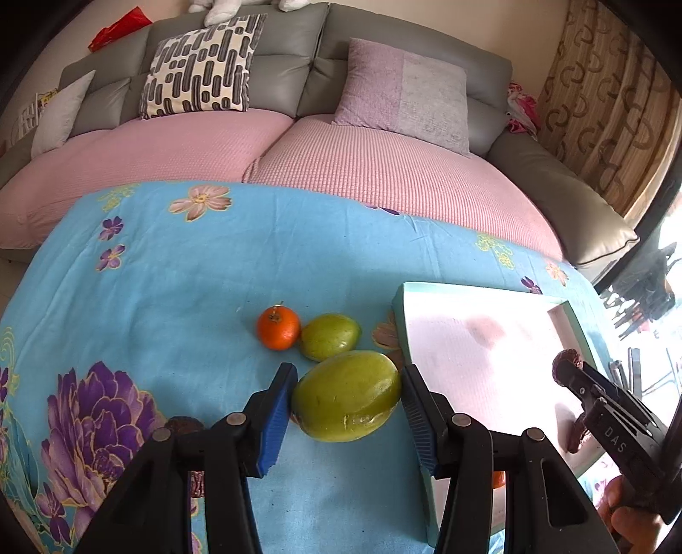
Question: Going by the image alone, is the blue flowered cloth at (171, 273) on the right or the left of the orange mandarin? Return JSON.
Answer: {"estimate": "left"}

Question: Seen from the wrist camera, is moving the smaller green mango at (330, 336) toward the blue flowered cloth at (171, 273) a move to the right or to the left? Return JSON.
Answer: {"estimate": "left"}

Question: can you tell me if the large green mango at (346, 396) is down or up from the blue flowered cloth at (171, 273) in the picture? Return JSON.
Answer: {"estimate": "down"}

Question: Direction check: does moving the large green mango at (346, 396) to the blue flowered cloth at (171, 273) mean going left or right in the image? Return JSON.
Answer: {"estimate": "left"}

Question: Is the orange mandarin more than 1cm wide? Return JSON.
Answer: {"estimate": true}

